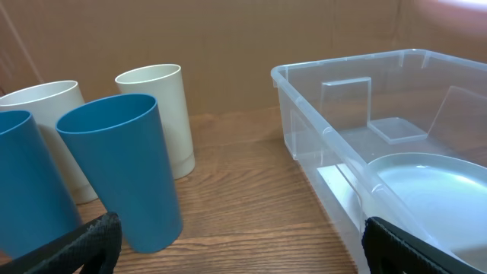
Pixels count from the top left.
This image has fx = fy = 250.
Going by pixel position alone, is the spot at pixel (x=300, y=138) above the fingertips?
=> yes
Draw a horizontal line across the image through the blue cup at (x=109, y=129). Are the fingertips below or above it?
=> below
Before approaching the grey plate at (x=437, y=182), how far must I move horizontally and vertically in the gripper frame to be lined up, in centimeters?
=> right 24.4, down 11.5
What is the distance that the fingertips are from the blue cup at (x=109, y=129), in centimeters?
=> 15.6
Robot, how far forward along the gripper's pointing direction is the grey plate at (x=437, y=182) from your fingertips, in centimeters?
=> 18.3
